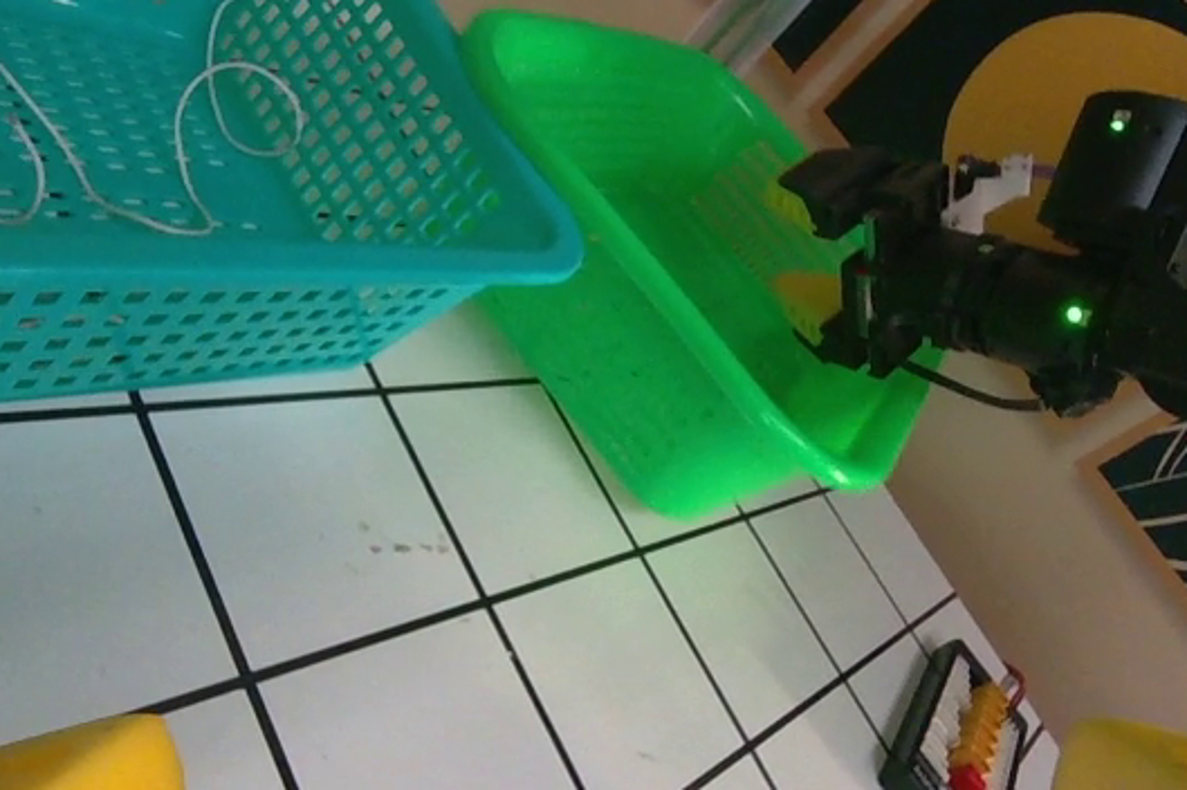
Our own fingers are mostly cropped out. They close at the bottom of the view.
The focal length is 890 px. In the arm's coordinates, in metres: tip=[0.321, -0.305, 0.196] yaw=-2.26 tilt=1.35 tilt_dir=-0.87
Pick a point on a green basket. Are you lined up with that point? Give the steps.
Green basket: pixel (667, 351)
Going straight down, the gripper lands: below the image
Gap right in the image ≈ 0.100 m
Gap up in the image ≈ 0.243 m
Image right, in the arm's axes = (cos(yaw), sin(yaw)) = (cos(-2.26), sin(-2.26)) = (-0.636, -0.772)
Image up, in the arm's axes = (-sin(yaw), cos(yaw)) = (0.772, -0.636)
Move = gap right * image right + gap up * image up = 0.100 * (-0.636, -0.772) + 0.243 * (0.772, -0.636) = (0.124, -0.232) m
Goal = tip + move = (0.321, -0.305) + (0.124, -0.232) = (0.445, -0.537) m
Length of the move = sqrt(0.124^2 + (-0.232)^2) = 0.263 m
Lined up (within 0.02 m)? 0.263 >= 0.02, so no
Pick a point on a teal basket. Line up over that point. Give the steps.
Teal basket: pixel (405, 205)
Going straight down, the gripper lands: below the image
Gap right in the image ≈ -0.010 m
Gap up in the image ≈ 0.286 m
Image right, in the arm's axes = (cos(yaw), sin(yaw)) = (cos(-2.26), sin(-2.26)) = (-0.636, -0.772)
Image up, in the arm's axes = (-sin(yaw), cos(yaw)) = (0.772, -0.636)
Move = gap right * image right + gap up * image up = -0.010 * (-0.636, -0.772) + 0.286 * (0.772, -0.636) = (0.227, -0.174) m
Goal = tip + move = (0.321, -0.305) + (0.227, -0.174) = (0.548, -0.479) m
Length of the move = sqrt(0.227^2 + (-0.174)^2) = 0.286 m
Lined up before moving (within 0.02 m)? 0.286 >= 0.02, so no
